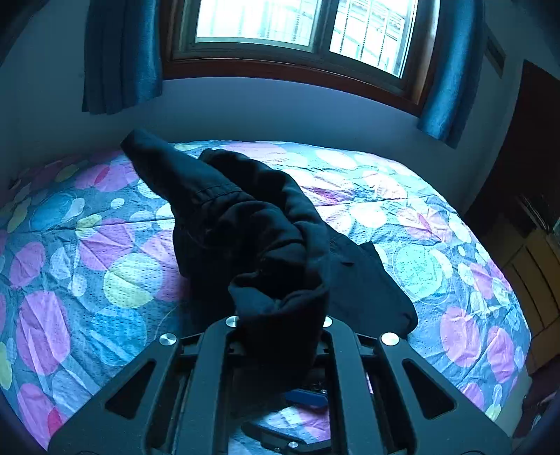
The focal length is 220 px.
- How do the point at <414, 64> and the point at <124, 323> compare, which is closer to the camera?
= point at <124, 323>
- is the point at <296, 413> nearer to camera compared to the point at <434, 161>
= Yep.
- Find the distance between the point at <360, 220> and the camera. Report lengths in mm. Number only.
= 452
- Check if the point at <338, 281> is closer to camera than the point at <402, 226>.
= Yep.
